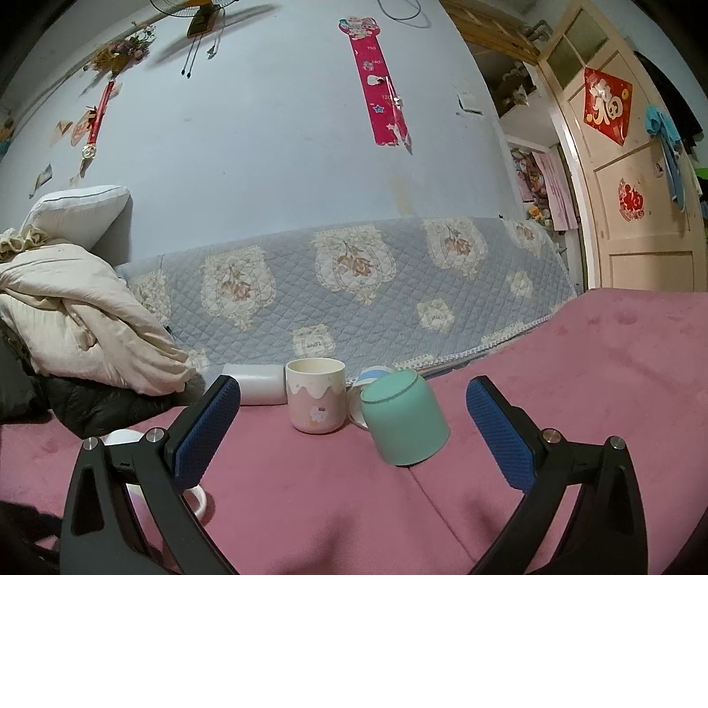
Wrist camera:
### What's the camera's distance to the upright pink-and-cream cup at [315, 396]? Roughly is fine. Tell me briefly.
33 cm from the camera.

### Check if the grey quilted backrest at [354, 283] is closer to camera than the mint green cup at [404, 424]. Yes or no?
no

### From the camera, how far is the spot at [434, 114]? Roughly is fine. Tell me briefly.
I'd say 78 cm.

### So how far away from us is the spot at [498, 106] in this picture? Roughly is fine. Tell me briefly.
The spot at [498, 106] sits about 182 cm away.

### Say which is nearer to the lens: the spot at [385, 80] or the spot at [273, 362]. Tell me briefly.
The spot at [273, 362] is in front.

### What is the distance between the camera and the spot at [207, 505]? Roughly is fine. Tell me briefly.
About 17 cm from the camera.

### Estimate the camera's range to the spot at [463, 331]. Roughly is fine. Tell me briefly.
About 62 cm from the camera.

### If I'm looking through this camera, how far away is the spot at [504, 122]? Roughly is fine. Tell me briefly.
195 cm, roughly.

